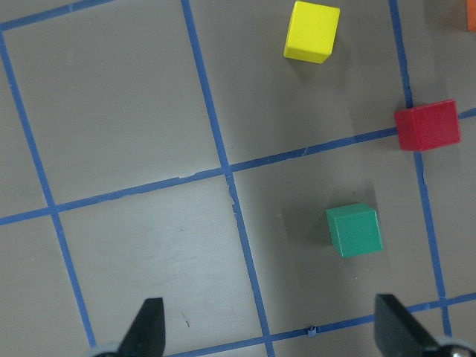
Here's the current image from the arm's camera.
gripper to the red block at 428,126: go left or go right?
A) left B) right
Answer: B
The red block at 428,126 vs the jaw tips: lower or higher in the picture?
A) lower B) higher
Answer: B
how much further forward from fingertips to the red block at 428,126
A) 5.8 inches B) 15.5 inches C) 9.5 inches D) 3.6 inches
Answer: C
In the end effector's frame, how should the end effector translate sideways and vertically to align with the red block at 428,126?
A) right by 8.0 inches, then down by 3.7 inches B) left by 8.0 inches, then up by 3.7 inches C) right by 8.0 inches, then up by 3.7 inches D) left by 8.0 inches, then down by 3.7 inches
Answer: C
